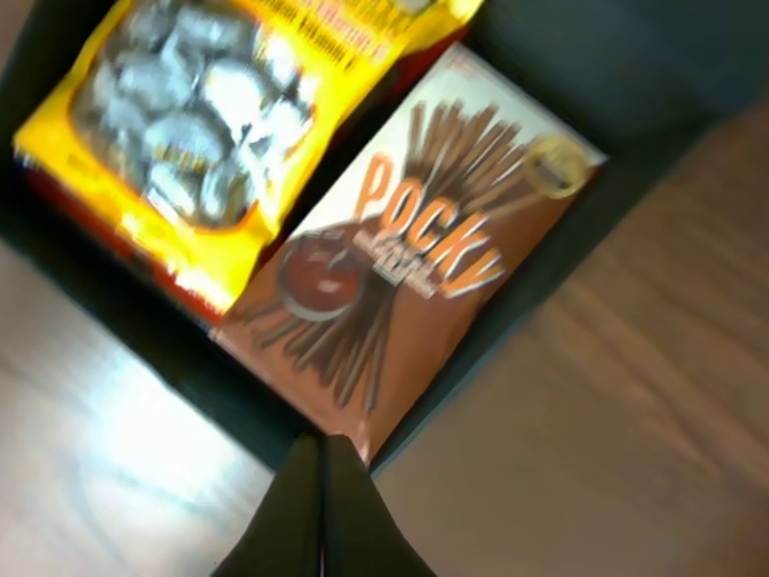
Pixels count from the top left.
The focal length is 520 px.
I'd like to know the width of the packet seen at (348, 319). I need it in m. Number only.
0.074
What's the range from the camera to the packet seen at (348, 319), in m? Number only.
0.207
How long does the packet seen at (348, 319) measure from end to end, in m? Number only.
0.150
